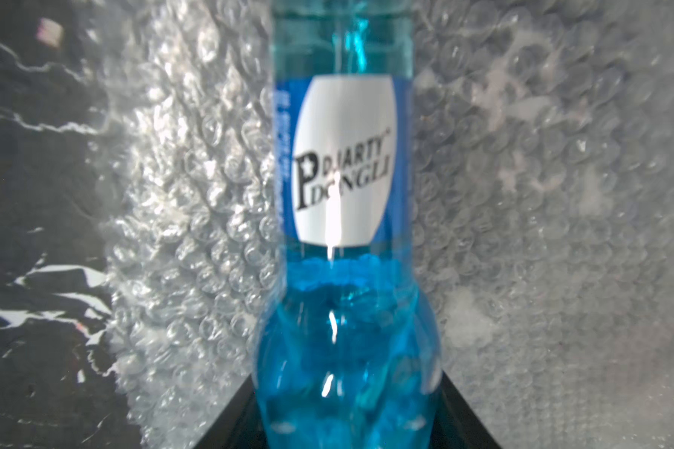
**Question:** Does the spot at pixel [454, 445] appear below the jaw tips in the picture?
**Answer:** yep

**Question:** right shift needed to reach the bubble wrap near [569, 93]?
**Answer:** yep

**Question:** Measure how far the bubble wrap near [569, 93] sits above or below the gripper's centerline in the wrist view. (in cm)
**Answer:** 8.7 cm up

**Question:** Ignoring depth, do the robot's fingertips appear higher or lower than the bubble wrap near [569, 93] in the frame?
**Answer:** lower

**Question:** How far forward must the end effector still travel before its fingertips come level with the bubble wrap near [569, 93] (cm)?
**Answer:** approximately 3.9 cm

